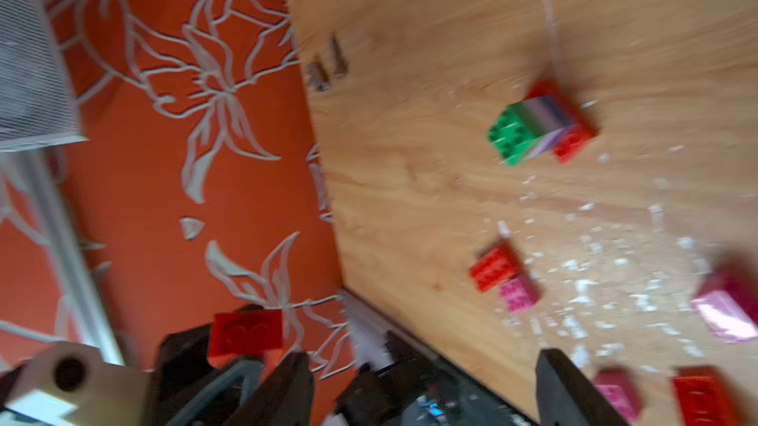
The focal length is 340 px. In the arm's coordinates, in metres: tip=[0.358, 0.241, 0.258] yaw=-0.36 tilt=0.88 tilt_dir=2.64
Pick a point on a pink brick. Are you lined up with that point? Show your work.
Pink brick: pixel (612, 382)
Going straight down, the gripper lands at: (686, 174)
Offset right in the image: about -0.011 m
Offset up in the image: about -0.188 m
Image right, in the arm's axes = (cos(yaw), sin(yaw)) = (cos(-0.36), sin(-0.36)) = (0.936, -0.352)
Image up, in the arm's axes = (-sin(yaw), cos(yaw)) = (0.352, 0.936)
Move = offset right * image right + offset up * image up = -0.011 * (0.936, -0.352) + (-0.188) * (0.352, 0.936) = (-0.076, -0.172) m
New position = tip + move = (0.358, 0.241) + (-0.076, -0.172) = (0.282, 0.069) m
Length of the move = sqrt((-0.076)^2 + (-0.172)^2) = 0.188 m
Lined up (within 0.02 m)? 0.188 >= 0.02, so no
